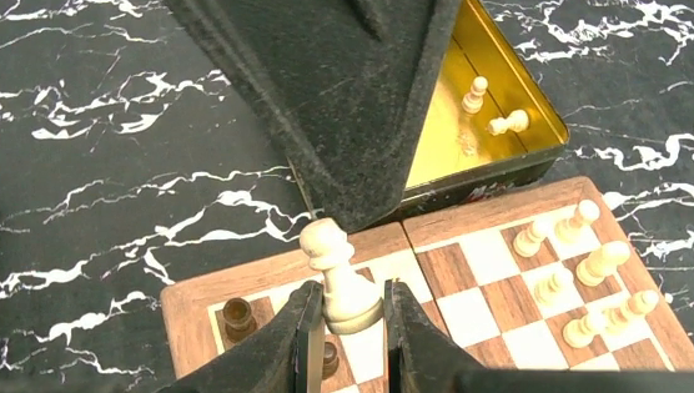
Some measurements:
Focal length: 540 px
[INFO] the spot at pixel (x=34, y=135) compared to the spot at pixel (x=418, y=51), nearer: the spot at pixel (x=418, y=51)
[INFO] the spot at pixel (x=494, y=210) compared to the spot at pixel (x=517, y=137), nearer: the spot at pixel (x=494, y=210)
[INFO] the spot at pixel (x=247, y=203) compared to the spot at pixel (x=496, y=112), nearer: the spot at pixel (x=247, y=203)
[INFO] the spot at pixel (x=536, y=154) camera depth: 0.334 m
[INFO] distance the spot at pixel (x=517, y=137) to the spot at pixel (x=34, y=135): 0.334 m
